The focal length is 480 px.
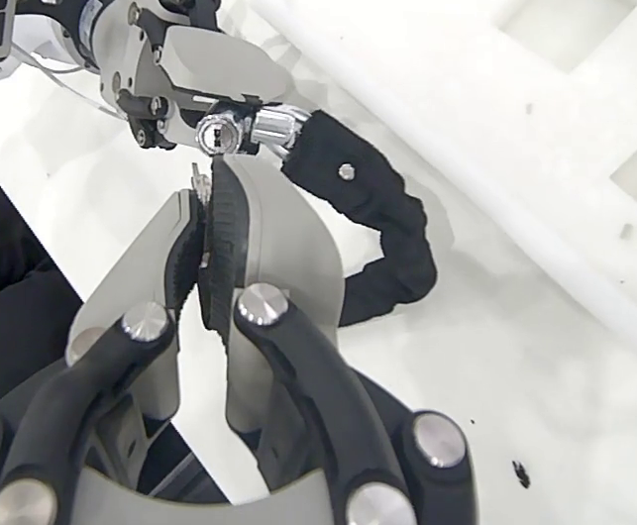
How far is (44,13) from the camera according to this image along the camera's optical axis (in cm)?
23.5

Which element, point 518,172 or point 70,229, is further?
point 70,229

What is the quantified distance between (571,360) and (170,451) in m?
0.683

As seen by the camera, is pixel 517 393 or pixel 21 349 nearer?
pixel 517 393

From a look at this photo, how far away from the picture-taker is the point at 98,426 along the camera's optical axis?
71mm

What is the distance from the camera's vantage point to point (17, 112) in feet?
1.593

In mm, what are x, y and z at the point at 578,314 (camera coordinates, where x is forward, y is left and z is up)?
(292, -139, -28)

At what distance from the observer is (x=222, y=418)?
0.396m

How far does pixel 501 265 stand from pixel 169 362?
25.7 centimetres

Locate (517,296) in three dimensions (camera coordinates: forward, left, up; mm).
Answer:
(303, -112, -19)

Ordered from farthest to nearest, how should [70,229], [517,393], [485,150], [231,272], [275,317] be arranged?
[70,229] > [517,393] > [485,150] > [231,272] > [275,317]

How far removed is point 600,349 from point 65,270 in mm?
453

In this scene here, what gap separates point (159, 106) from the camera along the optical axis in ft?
0.711

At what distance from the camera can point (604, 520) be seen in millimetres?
295

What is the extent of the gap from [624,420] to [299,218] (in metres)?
0.264

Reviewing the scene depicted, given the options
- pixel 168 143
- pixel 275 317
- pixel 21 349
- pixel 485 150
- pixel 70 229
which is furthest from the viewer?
pixel 21 349

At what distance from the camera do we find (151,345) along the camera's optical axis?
81 mm

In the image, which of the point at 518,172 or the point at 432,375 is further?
the point at 432,375

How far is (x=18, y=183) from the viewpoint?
1.605 ft

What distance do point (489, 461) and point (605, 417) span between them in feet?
0.225

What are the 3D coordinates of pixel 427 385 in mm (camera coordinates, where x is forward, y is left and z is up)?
(330, -65, -77)

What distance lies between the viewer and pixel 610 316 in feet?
0.812

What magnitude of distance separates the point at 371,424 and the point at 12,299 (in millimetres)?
735
